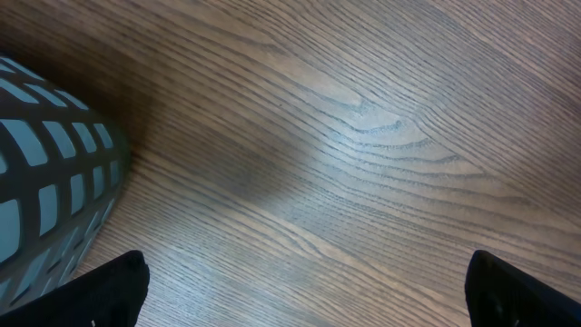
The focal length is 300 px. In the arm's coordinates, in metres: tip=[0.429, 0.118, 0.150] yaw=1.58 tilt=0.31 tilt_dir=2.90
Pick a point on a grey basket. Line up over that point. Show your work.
Grey basket: pixel (64, 146)
Going straight down, the gripper lands at: (276, 175)
Error right in the image ≈ -0.102 m
Error up in the image ≈ 0.034 m
Image right, in the arm's axes = (cos(yaw), sin(yaw)) = (cos(1.58), sin(1.58)) = (-0.009, 1.000)
Image up, in the arm's axes = (-sin(yaw), cos(yaw)) = (-1.000, -0.009)
Move = error right × image right + error up × image up = -0.102 × (-0.009, 1.000) + 0.034 × (-1.000, -0.009) = (-0.033, -0.102) m
Goal = tip + move = (0.429, 0.118) + (-0.033, -0.102) = (0.396, 0.016) m
Length of the move = √((-0.033)² + (-0.102)²) = 0.107 m
Lined up already (within 0.02 m)? 0.107 ≥ 0.02, so no
